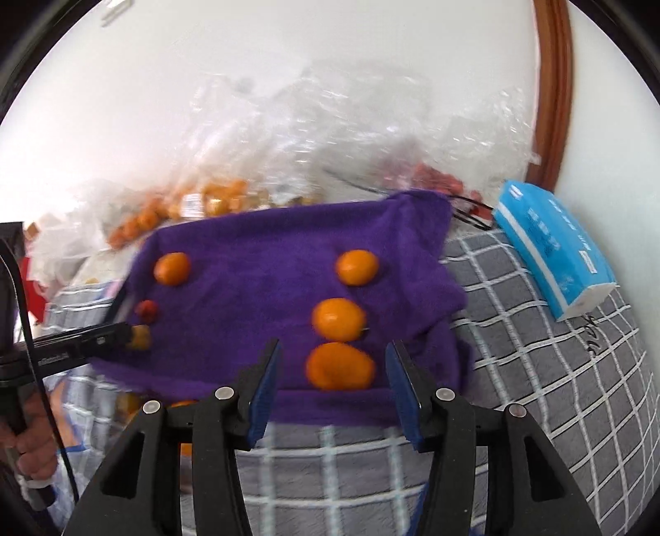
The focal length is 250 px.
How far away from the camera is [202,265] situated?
270 millimetres

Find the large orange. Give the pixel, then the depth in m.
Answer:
(340, 366), 0.144 m

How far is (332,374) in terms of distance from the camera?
143 millimetres

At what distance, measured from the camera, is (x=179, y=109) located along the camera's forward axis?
30.7 cm

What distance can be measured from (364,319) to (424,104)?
0.21m

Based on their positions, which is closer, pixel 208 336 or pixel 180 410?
pixel 180 410

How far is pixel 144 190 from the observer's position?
34.4 cm

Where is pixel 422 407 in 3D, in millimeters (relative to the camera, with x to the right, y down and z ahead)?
(27, 40, 69)

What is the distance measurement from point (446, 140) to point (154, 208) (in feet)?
1.68

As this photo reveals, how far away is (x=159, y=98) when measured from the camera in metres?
0.28

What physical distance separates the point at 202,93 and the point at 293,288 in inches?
11.62

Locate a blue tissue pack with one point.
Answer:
(553, 243)

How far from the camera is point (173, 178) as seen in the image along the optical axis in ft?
1.09

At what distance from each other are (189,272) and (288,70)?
0.33 meters

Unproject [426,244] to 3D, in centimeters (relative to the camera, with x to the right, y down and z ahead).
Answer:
(8.8, -3.5, 23.1)

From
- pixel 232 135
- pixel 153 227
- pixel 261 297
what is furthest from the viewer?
pixel 153 227

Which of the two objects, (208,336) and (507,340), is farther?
(208,336)

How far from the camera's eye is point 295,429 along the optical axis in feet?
0.50

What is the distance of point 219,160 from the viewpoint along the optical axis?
1.063 ft
